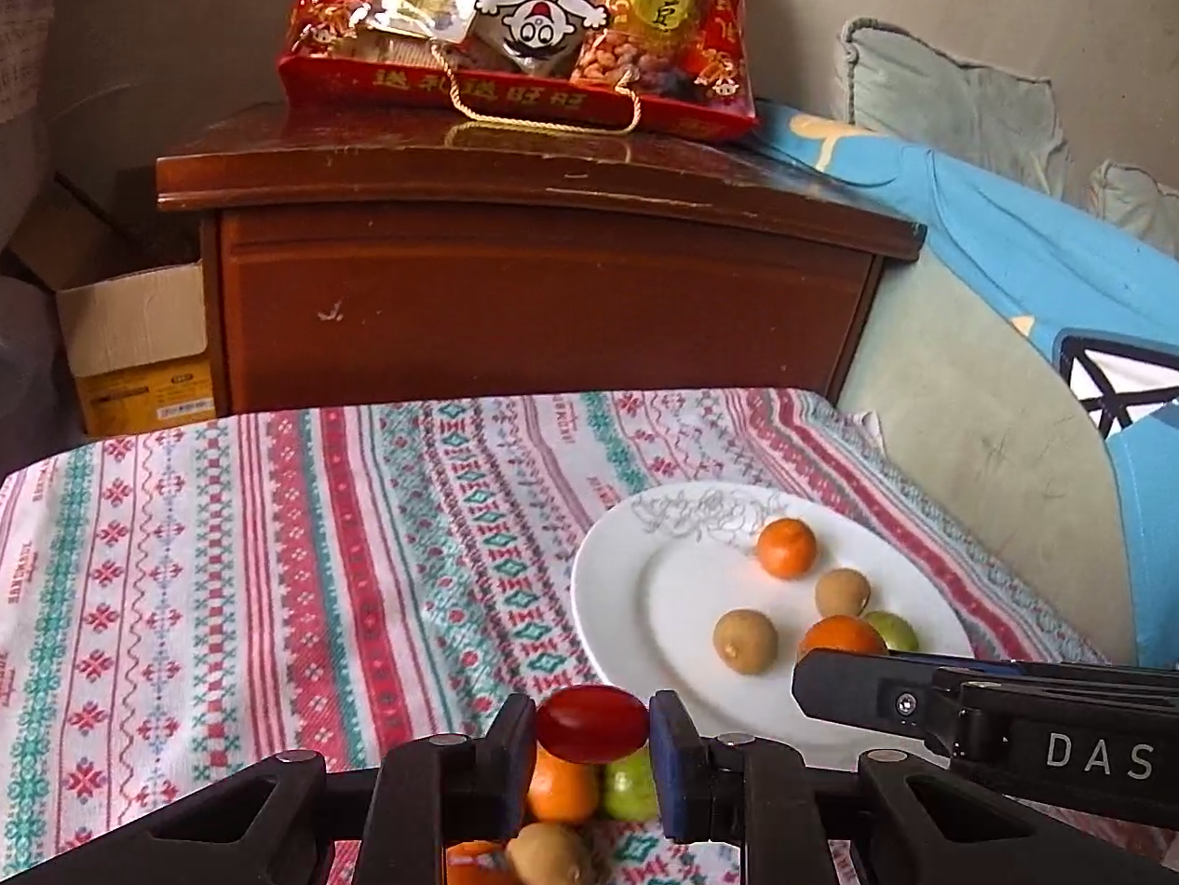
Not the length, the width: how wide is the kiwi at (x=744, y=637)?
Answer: Maybe 2.8 centimetres.
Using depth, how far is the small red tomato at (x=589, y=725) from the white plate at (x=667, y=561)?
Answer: Just about 20.7 centimetres.
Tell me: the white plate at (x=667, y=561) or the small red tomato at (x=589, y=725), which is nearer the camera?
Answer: It's the small red tomato.
